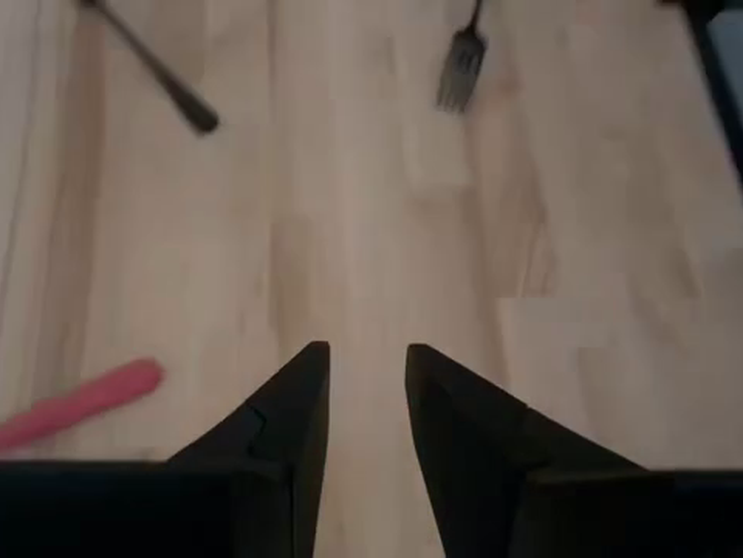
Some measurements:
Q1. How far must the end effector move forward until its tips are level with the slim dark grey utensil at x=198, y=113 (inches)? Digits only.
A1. 10.4

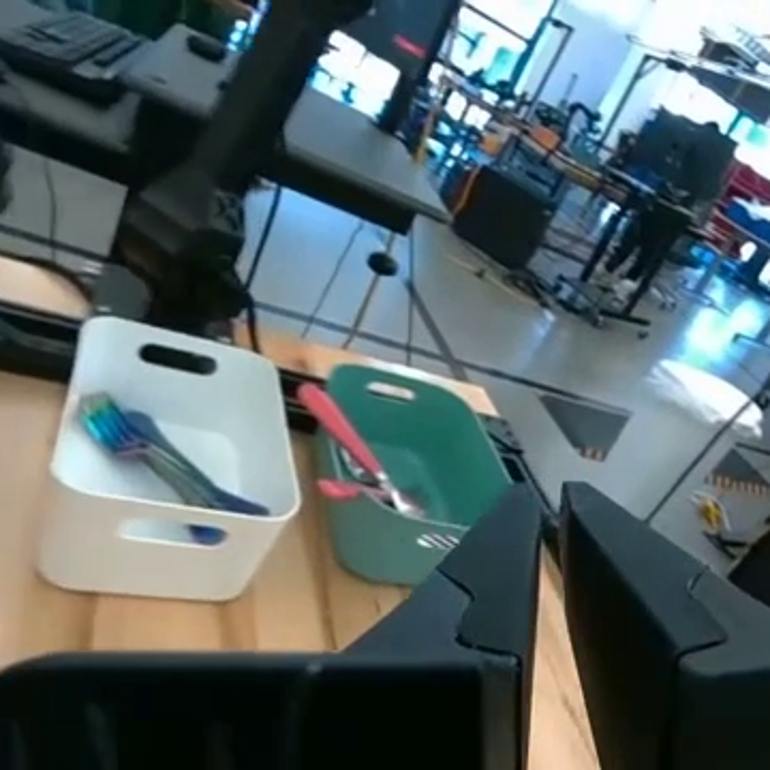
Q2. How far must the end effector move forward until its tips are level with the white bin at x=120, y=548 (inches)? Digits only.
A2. 9.0

